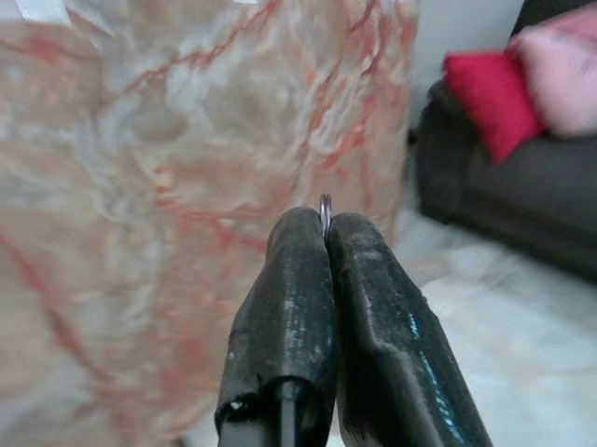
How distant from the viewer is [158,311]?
495 millimetres

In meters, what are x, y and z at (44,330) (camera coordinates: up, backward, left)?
(-0.121, -0.399, 0.268)

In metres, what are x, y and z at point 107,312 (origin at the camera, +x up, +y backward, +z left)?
(-0.113, -0.444, 0.223)

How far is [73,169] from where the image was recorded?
0.362 m

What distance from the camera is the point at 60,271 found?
0.387 m

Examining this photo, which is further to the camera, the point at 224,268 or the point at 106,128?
the point at 224,268

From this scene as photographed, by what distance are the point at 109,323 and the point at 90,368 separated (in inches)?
2.41

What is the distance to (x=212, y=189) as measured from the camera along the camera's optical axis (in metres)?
0.492

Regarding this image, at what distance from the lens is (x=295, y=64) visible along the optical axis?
0.526 m

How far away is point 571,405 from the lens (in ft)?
2.887

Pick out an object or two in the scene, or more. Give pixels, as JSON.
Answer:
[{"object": "thin metal ring", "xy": [325, 204]}]

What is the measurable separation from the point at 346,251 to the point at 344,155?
637 millimetres

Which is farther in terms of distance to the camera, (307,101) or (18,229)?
(307,101)

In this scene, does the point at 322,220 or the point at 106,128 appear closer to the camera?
the point at 322,220

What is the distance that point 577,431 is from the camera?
0.830 meters

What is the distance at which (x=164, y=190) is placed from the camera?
441mm

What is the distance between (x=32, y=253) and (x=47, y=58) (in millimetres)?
180

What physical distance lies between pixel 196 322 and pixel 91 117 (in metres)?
0.320
